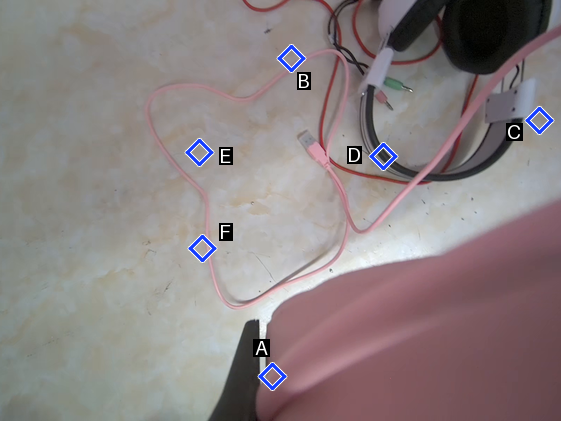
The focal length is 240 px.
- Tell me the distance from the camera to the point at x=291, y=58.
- About 295 millimeters.
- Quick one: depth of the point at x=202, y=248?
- About 292 millimeters.
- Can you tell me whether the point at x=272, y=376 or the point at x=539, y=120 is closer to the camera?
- The point at x=272, y=376.
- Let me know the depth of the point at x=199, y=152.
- About 290 millimeters.
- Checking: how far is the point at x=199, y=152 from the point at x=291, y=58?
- About 162 millimeters.
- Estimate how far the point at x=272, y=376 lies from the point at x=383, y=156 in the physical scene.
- About 248 millimeters.
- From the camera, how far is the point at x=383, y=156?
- About 267 millimeters.
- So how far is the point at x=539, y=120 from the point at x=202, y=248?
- About 444 millimeters.
